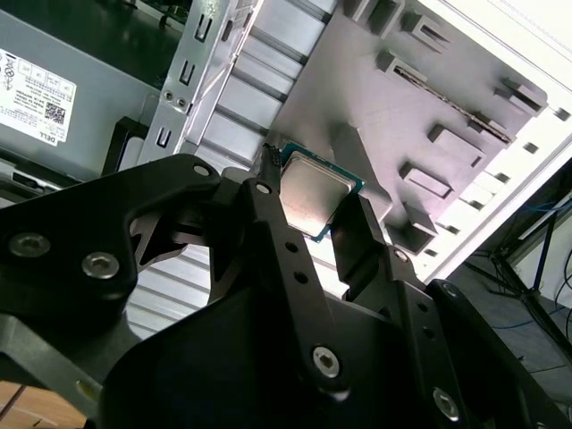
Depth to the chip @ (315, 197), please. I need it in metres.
Its depth is about 0.154 metres.
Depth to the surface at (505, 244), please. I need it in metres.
Its depth is about 1.344 metres.
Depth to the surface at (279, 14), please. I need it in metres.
Its depth is about 0.307 metres.
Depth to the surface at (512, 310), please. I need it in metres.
Its depth is about 1.722 metres.
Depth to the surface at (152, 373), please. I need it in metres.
Its depth is about 0.056 metres.
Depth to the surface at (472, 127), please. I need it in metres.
Its depth is about 0.342 metres.
